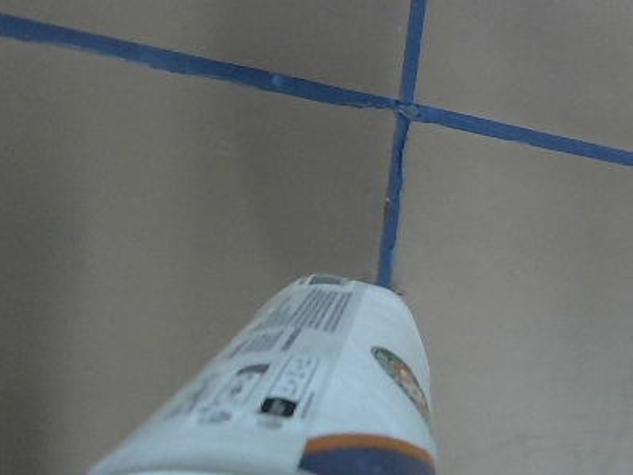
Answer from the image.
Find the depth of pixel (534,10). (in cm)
46.0 cm.

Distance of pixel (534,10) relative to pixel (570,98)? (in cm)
6.2 cm.

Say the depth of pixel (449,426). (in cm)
45.1 cm.

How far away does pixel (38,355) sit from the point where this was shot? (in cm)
35.5 cm.

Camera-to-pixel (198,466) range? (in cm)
15.7 cm.

